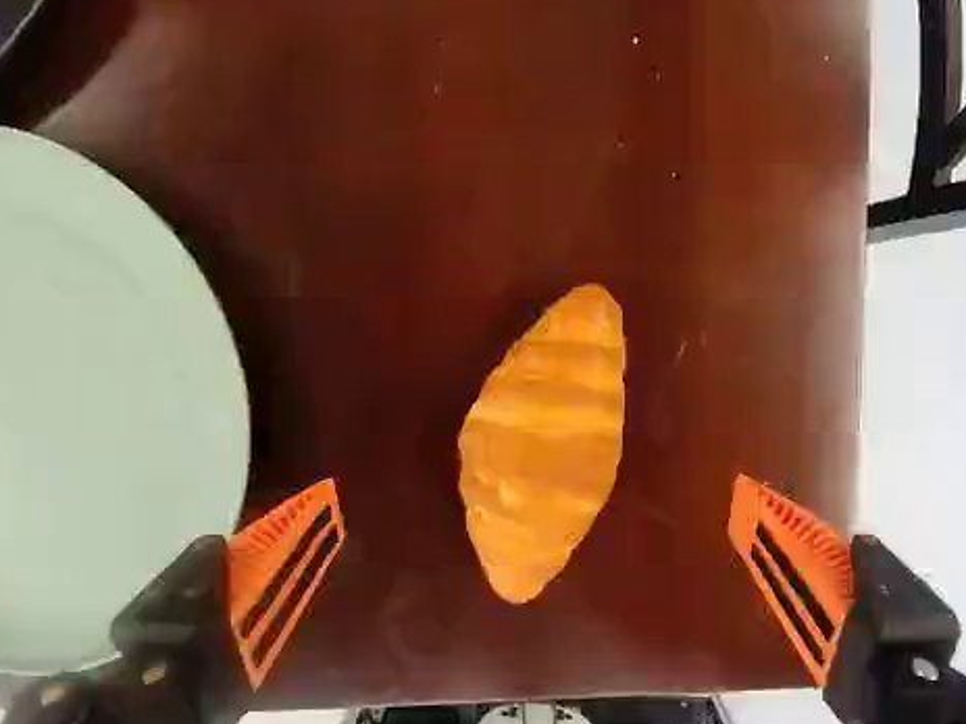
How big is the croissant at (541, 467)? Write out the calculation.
Actual size ~ 11.4 cm
Opposite edges: (541, 319), (541, 591)
Size in the image = 591 - 319 = 272 px
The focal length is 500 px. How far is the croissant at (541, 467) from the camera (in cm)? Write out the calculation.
Distance = focal length * actual size / size in the image = 500 * 11.4 / 272 = 21.0 cm
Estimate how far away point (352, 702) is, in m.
0.255
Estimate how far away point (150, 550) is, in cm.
23.2
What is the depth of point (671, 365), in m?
0.227
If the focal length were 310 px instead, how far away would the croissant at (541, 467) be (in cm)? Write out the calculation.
Distance = focal length * actual size / size in the image = 310 * 11.4 / 272 = 13.0 cm
